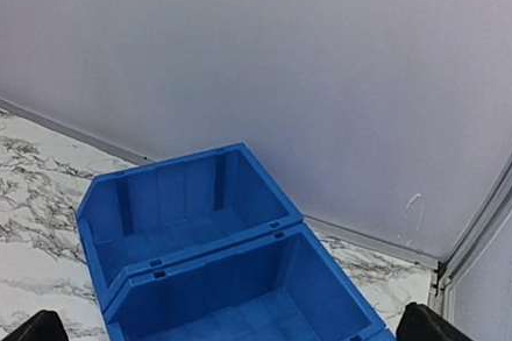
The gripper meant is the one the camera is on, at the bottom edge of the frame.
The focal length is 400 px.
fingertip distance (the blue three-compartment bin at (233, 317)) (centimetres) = 39.0
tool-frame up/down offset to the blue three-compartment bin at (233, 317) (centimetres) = 30.4 down
